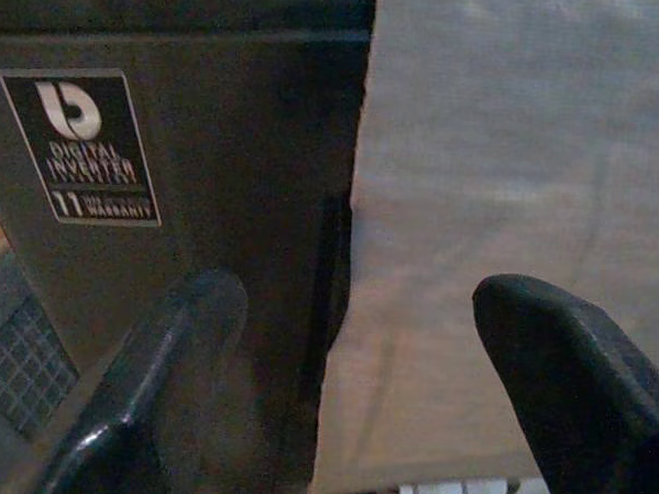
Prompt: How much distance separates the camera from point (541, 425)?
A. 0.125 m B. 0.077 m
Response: B

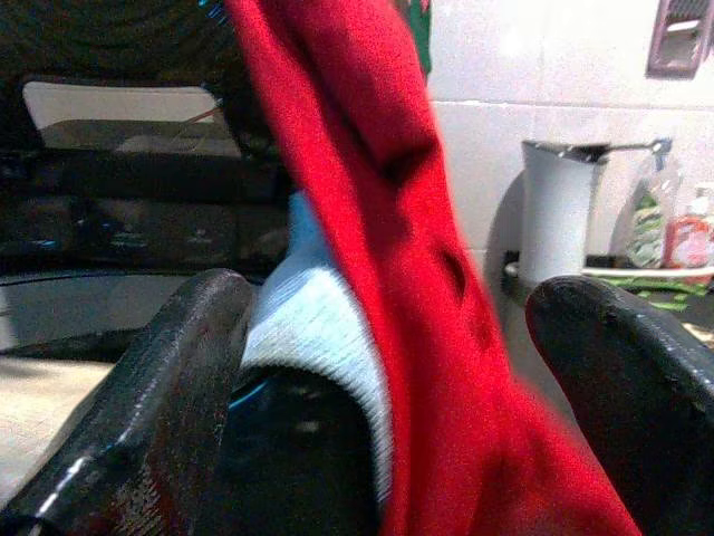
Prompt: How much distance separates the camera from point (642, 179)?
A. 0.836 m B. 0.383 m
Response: A

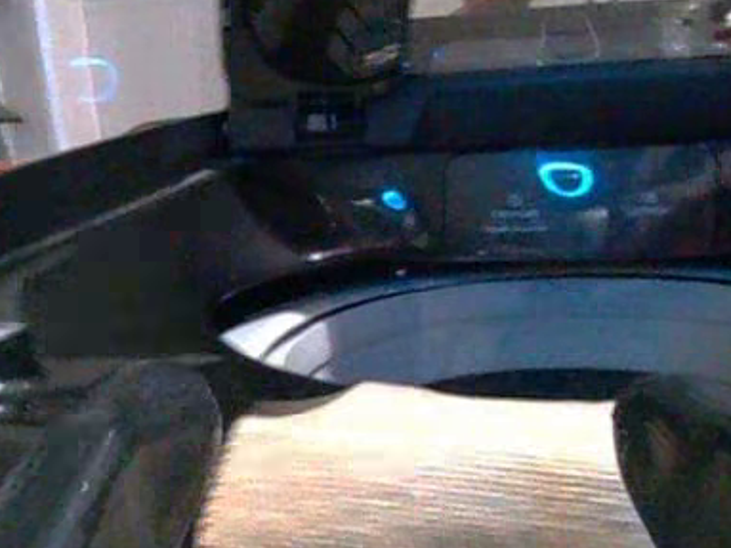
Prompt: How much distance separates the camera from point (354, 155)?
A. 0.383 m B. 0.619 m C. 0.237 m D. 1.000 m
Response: B

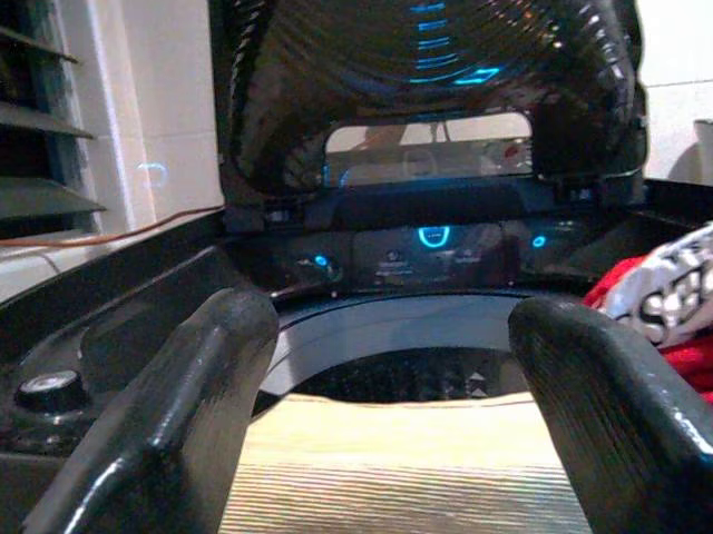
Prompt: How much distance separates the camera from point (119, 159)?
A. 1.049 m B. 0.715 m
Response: A

